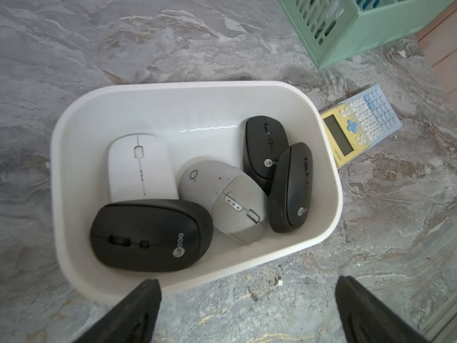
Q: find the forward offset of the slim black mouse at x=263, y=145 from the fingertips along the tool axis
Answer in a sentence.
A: The gripper's remaining advance to be level with the slim black mouse at x=263, y=145 is 15.9 cm.
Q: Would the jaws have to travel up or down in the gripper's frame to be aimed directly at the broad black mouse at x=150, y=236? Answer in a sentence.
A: To aim directly at the broad black mouse at x=150, y=236, the end effector must shift, in its own frame, down.
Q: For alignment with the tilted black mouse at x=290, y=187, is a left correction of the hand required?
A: No.
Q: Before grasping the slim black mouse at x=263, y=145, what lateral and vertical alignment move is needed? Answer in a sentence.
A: Centering the claw on the slim black mouse at x=263, y=145 means moving it 1.9 cm right and 1.3 cm up.
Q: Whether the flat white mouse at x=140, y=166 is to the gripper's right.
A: No.
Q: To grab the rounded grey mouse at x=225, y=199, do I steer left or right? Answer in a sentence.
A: Relative to my fingers, the rounded grey mouse at x=225, y=199 is on my left.
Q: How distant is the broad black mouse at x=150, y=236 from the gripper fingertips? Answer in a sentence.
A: The straight-line distance between the gripper tips and the broad black mouse at x=150, y=236 is 9.7 cm.
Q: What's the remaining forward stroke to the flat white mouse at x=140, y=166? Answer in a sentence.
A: Depth-wise, along the approach, the flat white mouse at x=140, y=166 lies in front of the fingers by 10.8 cm.
